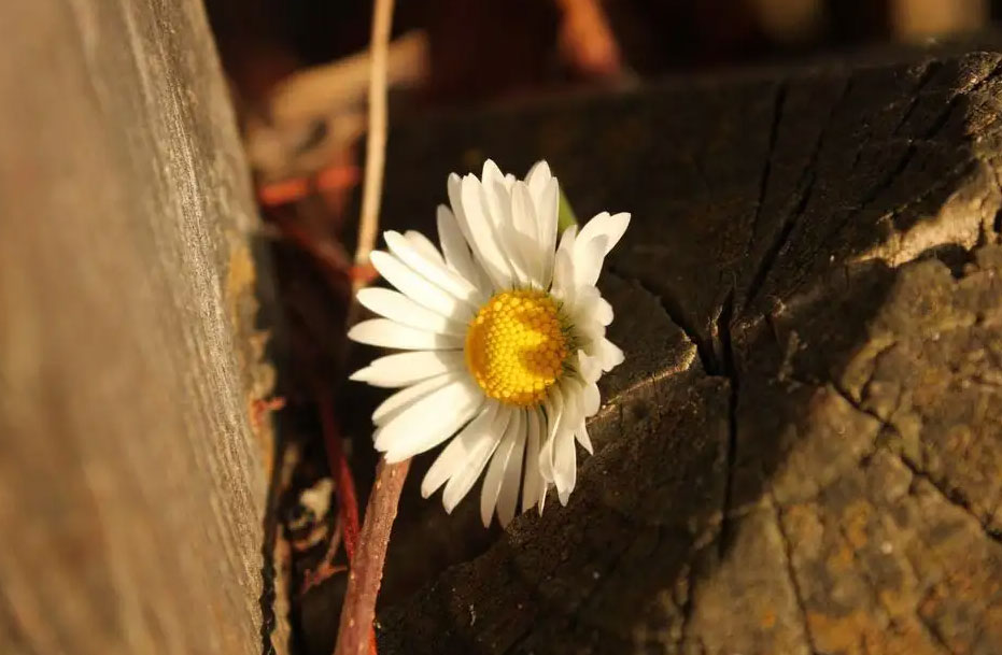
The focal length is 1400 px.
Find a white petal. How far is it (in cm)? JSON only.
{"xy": [504, 219], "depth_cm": 8.8}
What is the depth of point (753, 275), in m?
0.08
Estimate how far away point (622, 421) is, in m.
0.08
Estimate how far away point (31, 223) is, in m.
0.06
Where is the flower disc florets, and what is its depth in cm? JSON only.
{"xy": [517, 346], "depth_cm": 8.8}
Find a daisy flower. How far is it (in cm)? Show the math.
Location: (493, 341)
Endpoints: (483, 522), (509, 176)
Size in the image = √((509 - 483)² + (522 - 176)²) = 347 px
Real size ≈ 2.2 cm
Distance = focal length × real size / size in the image = 1400 × 2.2 / 347 = 8.9 cm
